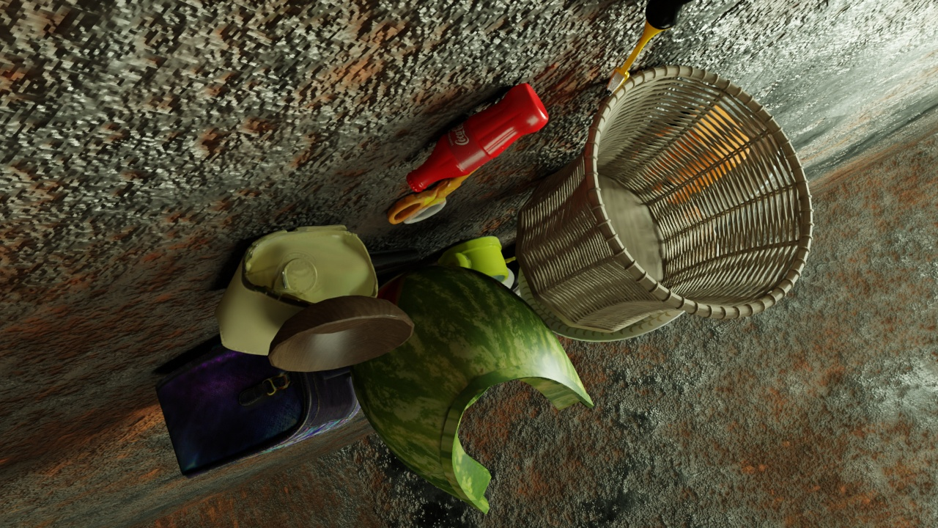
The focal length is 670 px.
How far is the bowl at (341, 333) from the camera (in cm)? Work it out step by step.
Endpoints: (268, 356), (411, 320)
True size ≈ 12.0 cm
Apparent size = √((411 - 268)² + (356 - 320)²) = 147 px
Distance = focal length × true size / apparent size = 670 × 12.0 / 147 = 54.7 cm
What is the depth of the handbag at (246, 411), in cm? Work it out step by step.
Endpoints: (167, 427), (349, 370)
True size ≈ 23.0 cm
Apparent size = √((349 - 167)² + (427 - 370)²) = 191 px
Distance = focal length × true size / apparent size = 670 × 23.0 / 191 = 80.7 cm
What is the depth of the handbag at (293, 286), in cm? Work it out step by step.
Endpoints: (217, 323), (363, 243)
True size ≈ 14.6 cm
Apparent size = √((363 - 217)² + (323 - 243)²) = 166 px
Distance = focal length × true size / apparent size = 670 × 14.6 / 166 = 58.9 cm
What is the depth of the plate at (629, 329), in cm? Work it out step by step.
Endpoints: (516, 248), (684, 312)
True size ≈ 22.0 cm
Apparent size = √((684 - 516)² + (312 - 248)²) = 180 px
Distance = focal length × true size / apparent size = 670 × 22.0 / 180 = 81.9 cm
